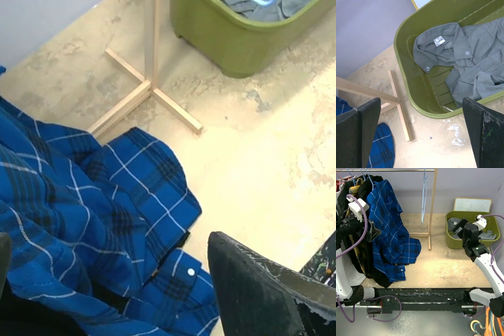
[INFO] the hanging blue checked shirt @ x=97, y=318 L/R of the jaws: left
[INFO] the hanging blue checked shirt @ x=97, y=318 along-axis offset from fingertips (millimeters): 16
